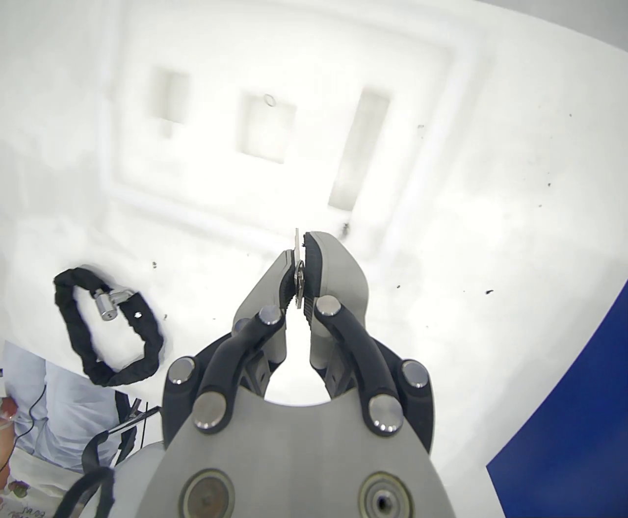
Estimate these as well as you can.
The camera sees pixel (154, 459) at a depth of 0.441 m.
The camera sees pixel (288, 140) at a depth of 0.210 m.
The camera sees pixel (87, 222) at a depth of 0.303 m.
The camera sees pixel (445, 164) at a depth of 0.219 m.
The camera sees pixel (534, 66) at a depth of 0.180 m.
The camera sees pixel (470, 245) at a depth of 0.238 m.
